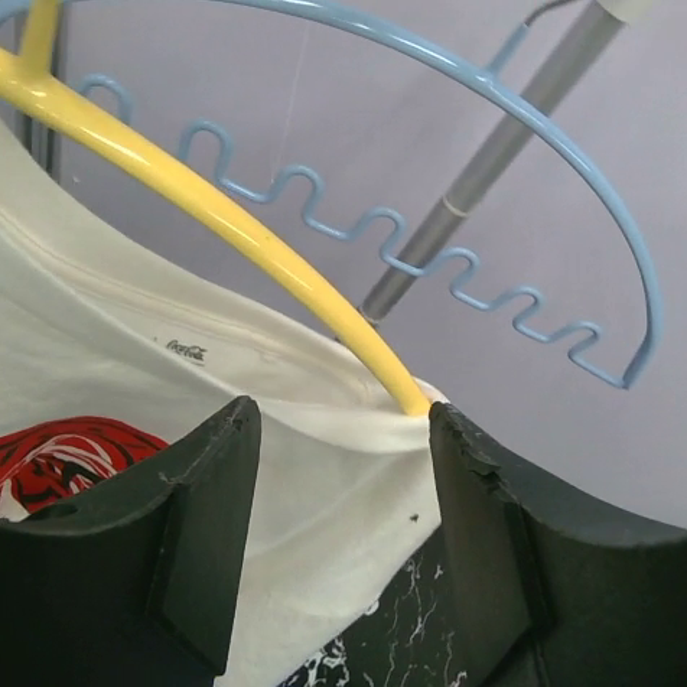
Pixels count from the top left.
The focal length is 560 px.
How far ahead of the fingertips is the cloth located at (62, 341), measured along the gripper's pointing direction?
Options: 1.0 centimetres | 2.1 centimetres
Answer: 2.1 centimetres
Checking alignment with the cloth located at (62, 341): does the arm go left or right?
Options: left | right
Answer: left
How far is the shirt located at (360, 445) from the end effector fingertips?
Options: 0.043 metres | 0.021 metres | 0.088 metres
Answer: 0.043 metres
